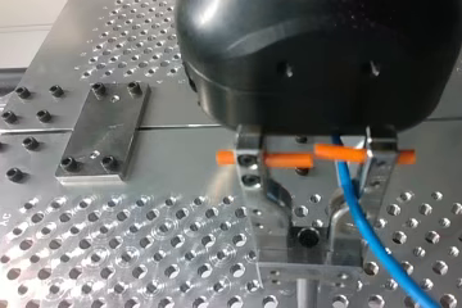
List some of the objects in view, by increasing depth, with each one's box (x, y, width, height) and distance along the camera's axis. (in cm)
1. black bolt: [237, 154, 20, 13]; 8.0 cm
2. black bolt: [241, 175, 20, 12]; 8.6 cm
3. black bolt: [298, 228, 22, 20]; 11.7 cm
4. black bolt: [101, 155, 17, 16]; 28.1 cm
5. black bolt: [60, 157, 18, 15]; 28.2 cm
6. black bolt: [6, 168, 18, 14]; 28.5 cm
7. metal plate: [55, 83, 94, 101]; 29.9 cm
8. black bolt: [22, 137, 16, 13]; 30.4 cm
9. black bolt: [36, 110, 15, 13]; 32.0 cm
10. black bolt: [1, 110, 16, 13]; 32.2 cm
11. black bolt: [127, 82, 14, 13]; 32.7 cm
12. black bolt: [91, 82, 16, 17]; 32.8 cm
13. black bolt: [49, 85, 15, 13]; 33.8 cm
14. black bolt: [15, 87, 16, 12]; 34.1 cm

